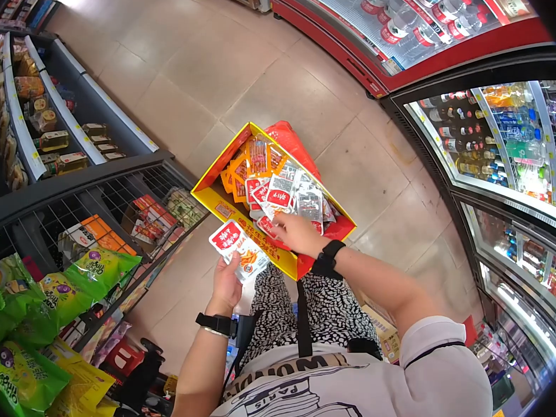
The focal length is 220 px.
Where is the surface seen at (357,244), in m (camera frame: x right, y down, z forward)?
(0.461, 0.208, 1.190)

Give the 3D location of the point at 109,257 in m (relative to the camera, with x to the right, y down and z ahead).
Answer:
(-0.309, 0.093, 0.303)

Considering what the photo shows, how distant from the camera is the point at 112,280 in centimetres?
28.2

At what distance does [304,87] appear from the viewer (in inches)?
37.45

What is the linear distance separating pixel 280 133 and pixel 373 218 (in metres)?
0.764

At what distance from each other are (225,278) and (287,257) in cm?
21.3

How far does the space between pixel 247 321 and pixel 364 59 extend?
98.5cm

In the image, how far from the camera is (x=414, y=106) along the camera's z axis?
776mm

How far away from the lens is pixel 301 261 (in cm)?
58.4

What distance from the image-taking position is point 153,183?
754 mm

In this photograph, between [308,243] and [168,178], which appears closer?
[308,243]

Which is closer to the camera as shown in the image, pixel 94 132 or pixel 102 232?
pixel 102 232

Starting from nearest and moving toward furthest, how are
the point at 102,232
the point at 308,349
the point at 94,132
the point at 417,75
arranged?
the point at 308,349 < the point at 102,232 < the point at 417,75 < the point at 94,132

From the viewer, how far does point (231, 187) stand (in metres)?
0.559

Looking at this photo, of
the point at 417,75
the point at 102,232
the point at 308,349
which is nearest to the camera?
the point at 308,349

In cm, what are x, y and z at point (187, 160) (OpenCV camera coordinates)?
(-47.0, -25.4, 104.7)

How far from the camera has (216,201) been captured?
51.6 centimetres

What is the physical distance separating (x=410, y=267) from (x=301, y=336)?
48.60 inches

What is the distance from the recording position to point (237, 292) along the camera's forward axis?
41.1 cm

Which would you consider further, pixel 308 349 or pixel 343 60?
pixel 343 60

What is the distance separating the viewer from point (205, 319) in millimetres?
343

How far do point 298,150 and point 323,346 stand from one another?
52.1cm

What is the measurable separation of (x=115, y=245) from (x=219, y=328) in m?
0.324
